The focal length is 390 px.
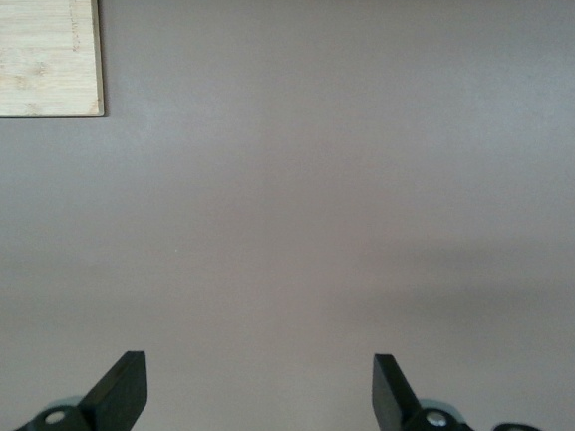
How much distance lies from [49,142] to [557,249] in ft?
2.583

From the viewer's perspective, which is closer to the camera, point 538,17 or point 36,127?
point 538,17

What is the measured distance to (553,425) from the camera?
2.035 feet

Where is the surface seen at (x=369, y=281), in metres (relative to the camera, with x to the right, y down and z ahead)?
(0.126, 0.102, 0.595)

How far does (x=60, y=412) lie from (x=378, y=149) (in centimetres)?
51.7

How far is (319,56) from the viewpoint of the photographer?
552mm

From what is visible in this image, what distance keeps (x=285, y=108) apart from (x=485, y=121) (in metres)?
0.292

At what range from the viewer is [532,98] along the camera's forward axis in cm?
55.2

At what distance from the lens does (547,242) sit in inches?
22.81

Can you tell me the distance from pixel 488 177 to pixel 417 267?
17.0 centimetres

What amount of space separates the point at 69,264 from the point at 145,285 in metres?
0.125

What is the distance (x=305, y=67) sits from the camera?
21.83 inches

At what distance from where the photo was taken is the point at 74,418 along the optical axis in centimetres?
10.4

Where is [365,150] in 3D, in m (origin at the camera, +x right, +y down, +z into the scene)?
(0.114, -0.095, 0.568)

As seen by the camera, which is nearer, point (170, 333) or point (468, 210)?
point (468, 210)

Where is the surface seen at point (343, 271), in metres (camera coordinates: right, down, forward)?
(0.086, 0.086, 0.594)

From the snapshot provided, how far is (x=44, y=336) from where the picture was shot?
0.622m

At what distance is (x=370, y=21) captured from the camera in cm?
54.3

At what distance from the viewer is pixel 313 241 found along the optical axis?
589 millimetres

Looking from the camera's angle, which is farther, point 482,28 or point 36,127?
point 36,127

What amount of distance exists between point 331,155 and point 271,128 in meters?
0.096
